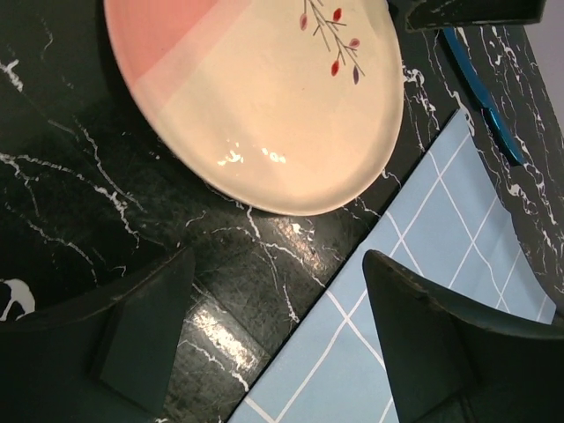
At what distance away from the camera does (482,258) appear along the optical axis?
1.154 ft

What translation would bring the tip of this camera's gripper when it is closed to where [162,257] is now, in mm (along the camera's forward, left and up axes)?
(-19, 44, 3)

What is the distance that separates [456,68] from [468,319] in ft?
1.119

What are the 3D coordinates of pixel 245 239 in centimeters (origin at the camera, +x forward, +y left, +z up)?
(20.2, 2.2, -1.4)

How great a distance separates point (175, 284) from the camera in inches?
4.90

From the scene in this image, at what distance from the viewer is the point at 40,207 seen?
0.147 metres

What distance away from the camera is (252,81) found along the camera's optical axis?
0.657ft

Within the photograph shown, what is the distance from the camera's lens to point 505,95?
399 mm

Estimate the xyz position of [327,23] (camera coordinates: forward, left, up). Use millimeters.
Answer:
(235, -30, 132)

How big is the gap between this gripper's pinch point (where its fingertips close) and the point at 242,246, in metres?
0.056

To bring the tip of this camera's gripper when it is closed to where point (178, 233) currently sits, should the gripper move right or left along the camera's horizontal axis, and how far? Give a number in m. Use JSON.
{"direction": "left", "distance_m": 0.053}

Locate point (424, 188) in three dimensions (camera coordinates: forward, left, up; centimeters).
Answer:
(29.9, -12.3, 2.3)

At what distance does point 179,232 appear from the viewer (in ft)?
0.592

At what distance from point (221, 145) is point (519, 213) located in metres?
0.386

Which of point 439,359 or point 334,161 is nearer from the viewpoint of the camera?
point 439,359

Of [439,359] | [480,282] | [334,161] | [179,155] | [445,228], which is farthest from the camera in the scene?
[480,282]

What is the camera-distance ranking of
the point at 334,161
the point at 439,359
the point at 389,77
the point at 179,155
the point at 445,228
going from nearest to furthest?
the point at 439,359, the point at 179,155, the point at 334,161, the point at 389,77, the point at 445,228

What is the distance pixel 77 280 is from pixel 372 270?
0.130 meters

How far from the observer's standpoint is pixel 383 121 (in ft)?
0.861

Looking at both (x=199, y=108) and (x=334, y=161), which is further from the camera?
(x=334, y=161)

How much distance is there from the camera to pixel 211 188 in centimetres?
19.1

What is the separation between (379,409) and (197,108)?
0.246 metres

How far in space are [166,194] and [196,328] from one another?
0.073 metres

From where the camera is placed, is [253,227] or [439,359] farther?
[253,227]

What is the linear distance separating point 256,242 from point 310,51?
13.1 cm

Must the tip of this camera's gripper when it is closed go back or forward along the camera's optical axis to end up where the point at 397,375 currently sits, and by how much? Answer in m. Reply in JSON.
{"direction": "back", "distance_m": 0.038}

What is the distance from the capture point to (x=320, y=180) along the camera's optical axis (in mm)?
225
